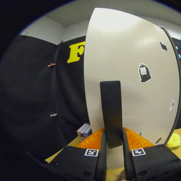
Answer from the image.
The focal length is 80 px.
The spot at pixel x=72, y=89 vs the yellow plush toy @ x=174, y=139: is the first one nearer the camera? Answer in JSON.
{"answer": false}
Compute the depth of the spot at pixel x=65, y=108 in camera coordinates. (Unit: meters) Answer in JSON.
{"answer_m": 0.942}
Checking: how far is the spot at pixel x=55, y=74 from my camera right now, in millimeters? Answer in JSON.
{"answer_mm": 962}
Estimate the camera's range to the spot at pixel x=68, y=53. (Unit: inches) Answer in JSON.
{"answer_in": 37.3}
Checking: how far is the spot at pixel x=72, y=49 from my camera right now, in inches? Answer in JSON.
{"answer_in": 36.7}
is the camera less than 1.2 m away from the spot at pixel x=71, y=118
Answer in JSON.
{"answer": true}
